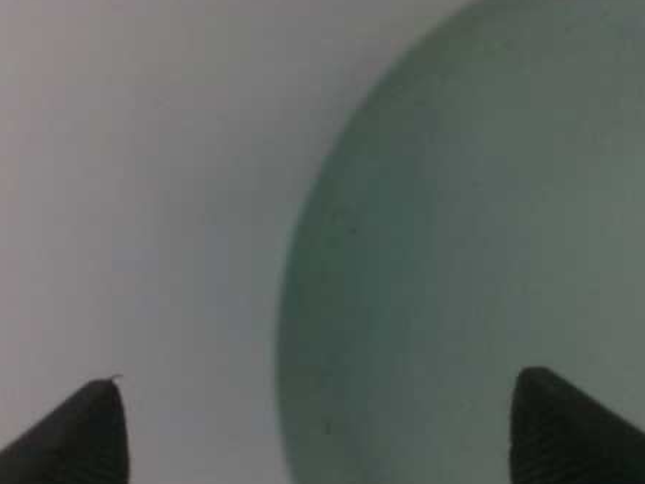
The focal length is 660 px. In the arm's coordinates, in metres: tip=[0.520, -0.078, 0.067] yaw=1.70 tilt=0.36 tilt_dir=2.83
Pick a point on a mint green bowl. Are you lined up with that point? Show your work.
Mint green bowl: at (532, 227)
Going straight down, the gripper lands at: (282, 365)
Error right in the image ≈ 0.068 m
Error up in the image ≈ 0.034 m
Image right, in the arm's axes = (cos(yaw), sin(yaw)) = (cos(1.70), sin(1.70)) = (-0.129, 0.992)
Image up, in the arm's axes = (-sin(yaw), cos(yaw)) = (-0.992, -0.129)
Move = error right · image right + error up · image up = 0.068 · (-0.129, 0.992) + 0.034 · (-0.992, -0.129) = (-0.043, 0.063) m
Goal = tip + move = (0.520, -0.078) + (-0.043, 0.063) = (0.477, -0.015) m
Distance to move = √((-0.043)² + 0.063²) = 0.076 m
Lined up (within 0.02 m)? 0.076 ≥ 0.02, so no
